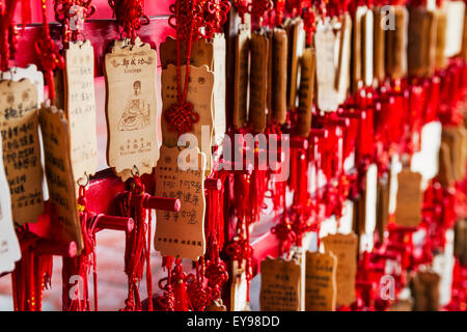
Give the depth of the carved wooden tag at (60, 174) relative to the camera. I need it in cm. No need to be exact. approximately 82 cm
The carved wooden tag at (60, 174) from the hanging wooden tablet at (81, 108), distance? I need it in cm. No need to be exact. approximately 8 cm
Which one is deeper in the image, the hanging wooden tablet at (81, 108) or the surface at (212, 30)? the surface at (212, 30)
